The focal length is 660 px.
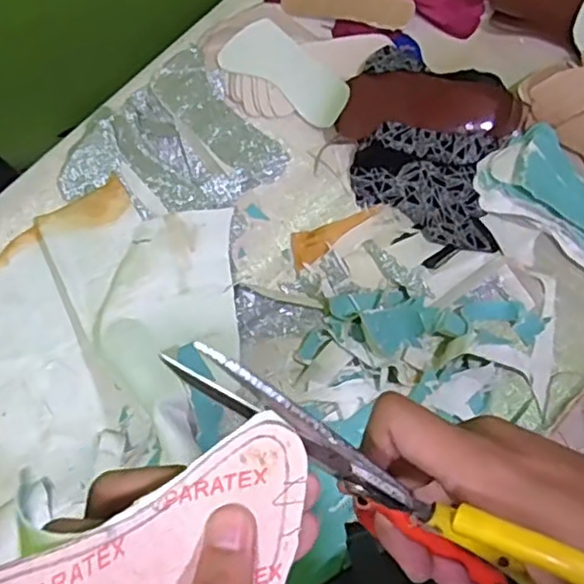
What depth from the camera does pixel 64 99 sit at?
142.3 cm

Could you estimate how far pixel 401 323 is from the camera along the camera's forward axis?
2.242ft

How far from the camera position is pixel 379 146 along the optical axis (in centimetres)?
73.4

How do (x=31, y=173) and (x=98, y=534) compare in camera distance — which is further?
(x=31, y=173)

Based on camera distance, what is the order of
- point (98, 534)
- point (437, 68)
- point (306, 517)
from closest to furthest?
1. point (98, 534)
2. point (306, 517)
3. point (437, 68)

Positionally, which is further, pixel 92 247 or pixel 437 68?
pixel 437 68

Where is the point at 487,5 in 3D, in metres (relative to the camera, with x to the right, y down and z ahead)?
(0.236, -0.346, 0.797)

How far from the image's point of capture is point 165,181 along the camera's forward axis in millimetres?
708

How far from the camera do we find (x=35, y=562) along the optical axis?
0.632ft

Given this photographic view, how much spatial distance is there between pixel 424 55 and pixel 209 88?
26.2 centimetres

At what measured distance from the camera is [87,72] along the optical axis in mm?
1412

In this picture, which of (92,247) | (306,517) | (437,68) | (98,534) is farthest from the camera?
(437,68)

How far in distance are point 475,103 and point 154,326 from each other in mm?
424

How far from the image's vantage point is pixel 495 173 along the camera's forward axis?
2.392 ft

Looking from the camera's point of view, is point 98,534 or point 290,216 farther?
point 290,216

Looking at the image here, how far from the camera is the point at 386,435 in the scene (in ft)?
0.847

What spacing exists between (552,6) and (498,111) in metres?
0.172

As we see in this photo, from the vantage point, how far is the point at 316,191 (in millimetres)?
737

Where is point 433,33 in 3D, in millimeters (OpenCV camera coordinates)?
(169, -309, 788)

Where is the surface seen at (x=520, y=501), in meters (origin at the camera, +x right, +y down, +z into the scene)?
(0.082, 0.075, 0.239)

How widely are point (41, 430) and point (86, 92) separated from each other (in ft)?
3.254

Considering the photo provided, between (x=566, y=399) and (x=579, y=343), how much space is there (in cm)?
6.6
